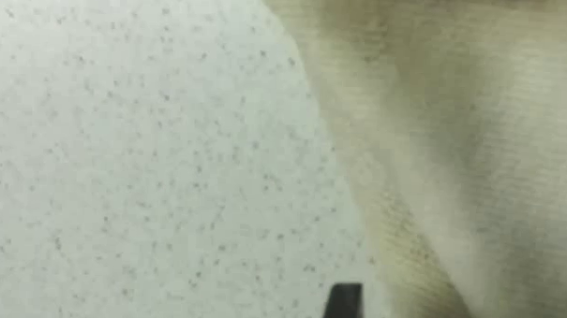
By what amount is point (x=316, y=218) deeper than point (x=483, y=298)? around 4.9 cm
camera to point (x=165, y=191) distance pls around 23.3 cm
what is distance of point (x=324, y=69) to the camera around 16.0 cm
Straight-line distance, point (x=31, y=212) to point (x=316, y=218)? around 12.2 cm
Give me the direct distance from point (x=450, y=309) to point (x=165, y=191). around 10.8 cm
Point (x=450, y=309) is how far from the camera? around 16.1 cm
